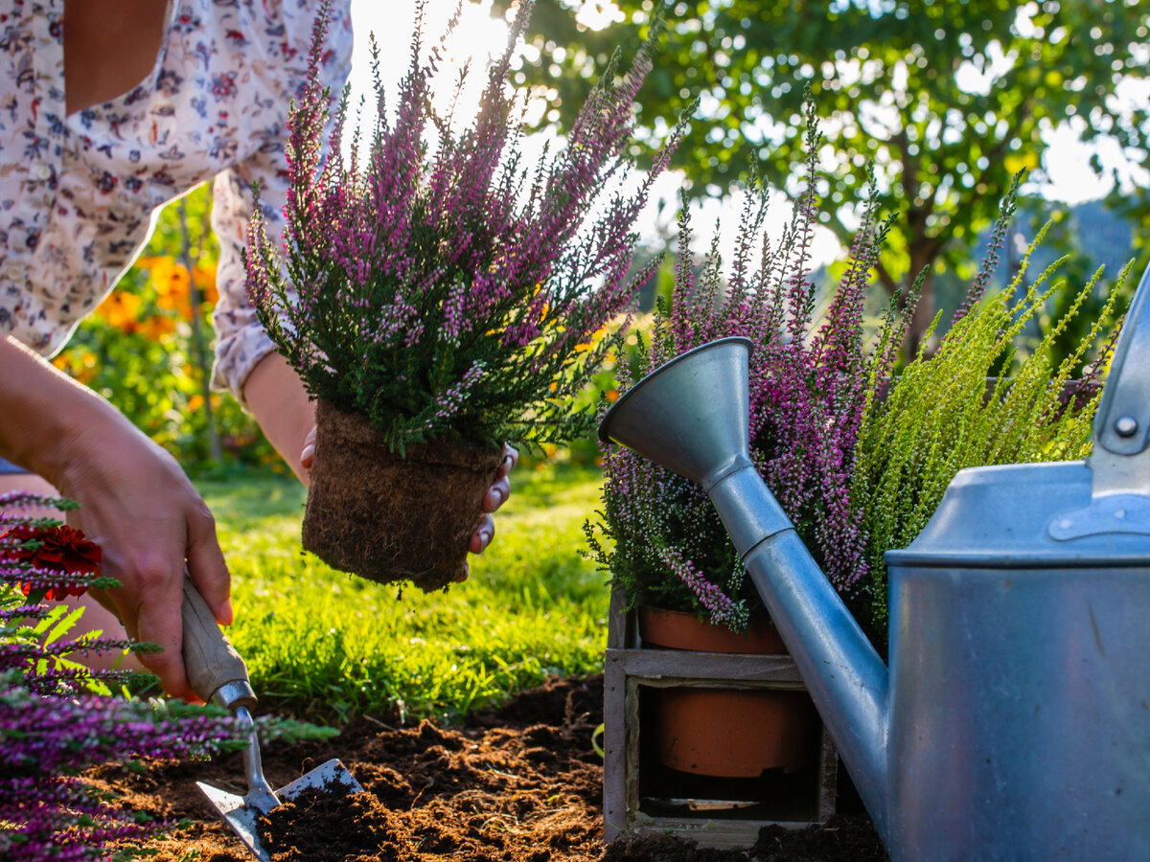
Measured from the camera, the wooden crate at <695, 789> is 90 cm away.
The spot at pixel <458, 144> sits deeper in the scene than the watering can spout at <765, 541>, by 17 cm.
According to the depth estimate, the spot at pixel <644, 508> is 89 cm from the camera.
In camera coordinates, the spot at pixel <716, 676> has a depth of 84 cm.
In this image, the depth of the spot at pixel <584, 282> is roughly 91 cm.
